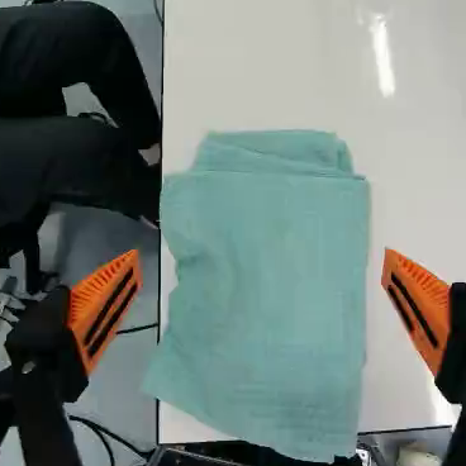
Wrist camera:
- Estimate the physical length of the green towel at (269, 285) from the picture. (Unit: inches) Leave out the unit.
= 10.8
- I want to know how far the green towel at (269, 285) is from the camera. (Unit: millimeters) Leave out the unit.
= 270
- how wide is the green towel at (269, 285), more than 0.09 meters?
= Yes
